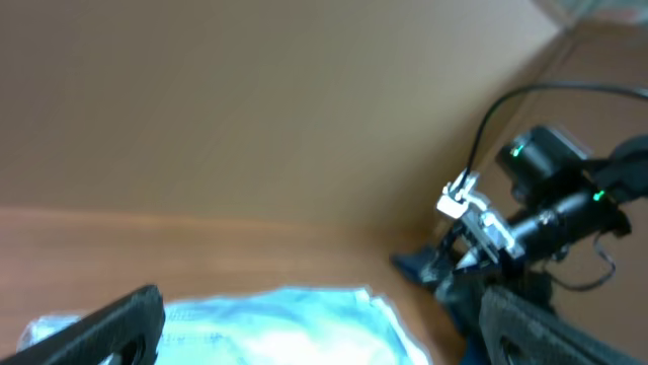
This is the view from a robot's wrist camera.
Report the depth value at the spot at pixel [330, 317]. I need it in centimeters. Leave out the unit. 56.6
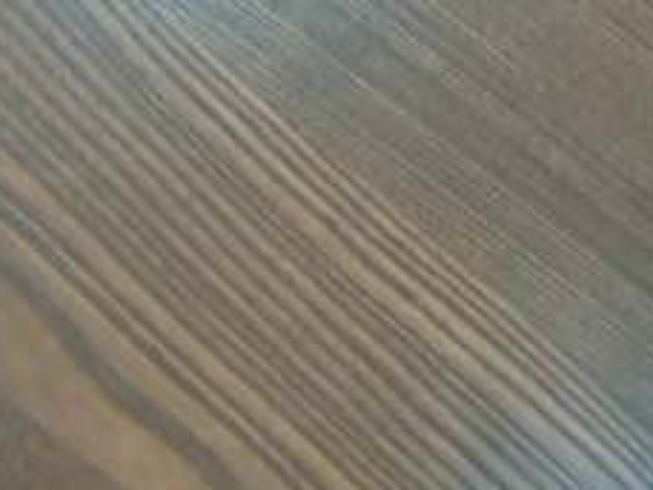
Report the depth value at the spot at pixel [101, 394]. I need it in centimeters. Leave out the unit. 36.2
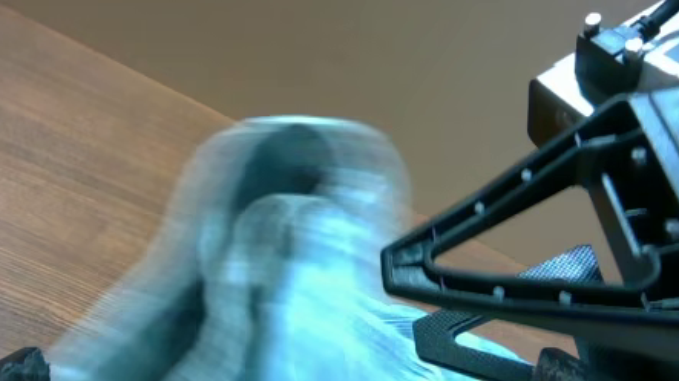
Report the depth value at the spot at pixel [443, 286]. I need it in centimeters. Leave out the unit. 13.8
